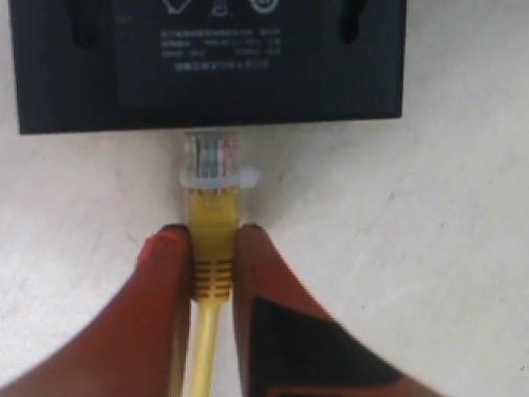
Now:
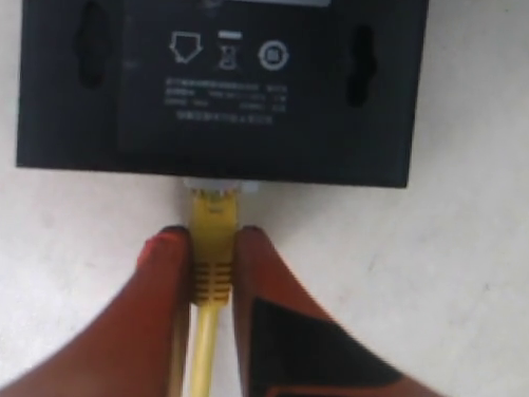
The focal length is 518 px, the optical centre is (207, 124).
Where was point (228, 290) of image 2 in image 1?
moved
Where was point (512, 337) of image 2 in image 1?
[426, 239]
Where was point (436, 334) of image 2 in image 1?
[353, 237]
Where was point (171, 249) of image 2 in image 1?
on the gripper
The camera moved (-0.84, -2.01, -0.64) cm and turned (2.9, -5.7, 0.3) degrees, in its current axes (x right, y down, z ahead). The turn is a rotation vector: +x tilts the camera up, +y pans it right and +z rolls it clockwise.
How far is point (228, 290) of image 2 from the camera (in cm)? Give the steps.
In image 1: it moved, so can't triangulate
Depth ≈ 12.1 cm
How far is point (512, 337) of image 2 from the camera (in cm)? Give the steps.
In image 1: (426, 239)
Lens distortion: small
Without the rotation = (426, 239) rotated by (-2.9, 5.7, -0.3) degrees = (494, 272)
Disparity in y = 272 - 337 = -65 px
Pixels from centre = 272 - 124 = 148 px
Depth = (focal length · move down - pixels from centre · move ahead) / disparity = (518 · (-2.01) - 148 · (-0.64)) / (-65) = (-1041.18 - (-94.72)) / (-65) = -946.46 / (-65) = 14.6 cm
